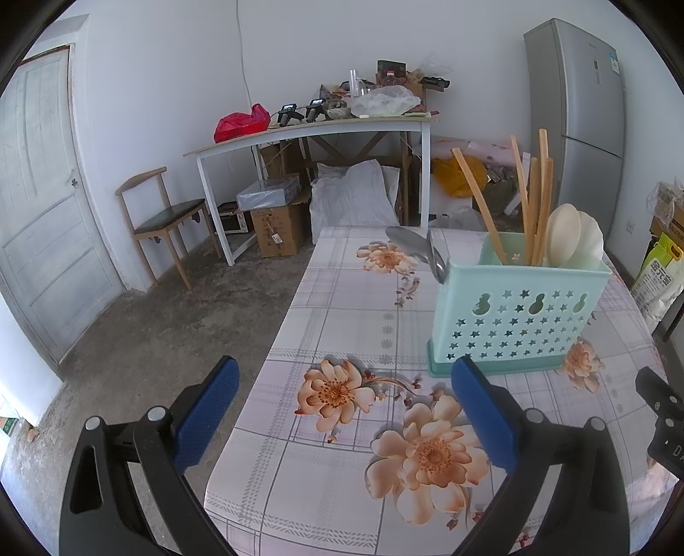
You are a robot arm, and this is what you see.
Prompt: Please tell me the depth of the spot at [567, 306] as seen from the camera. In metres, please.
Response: Roughly 0.186 m

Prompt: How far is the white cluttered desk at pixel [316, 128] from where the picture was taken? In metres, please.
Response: Roughly 0.884 m

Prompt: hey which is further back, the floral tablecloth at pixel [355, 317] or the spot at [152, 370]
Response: The spot at [152, 370]

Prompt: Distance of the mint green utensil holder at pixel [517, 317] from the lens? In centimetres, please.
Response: Roughly 20.2 cm

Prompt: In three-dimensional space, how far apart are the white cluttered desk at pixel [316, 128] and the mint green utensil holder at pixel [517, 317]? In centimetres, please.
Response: Roughly 97.2 cm

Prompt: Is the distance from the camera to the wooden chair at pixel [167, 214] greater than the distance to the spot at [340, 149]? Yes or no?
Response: No

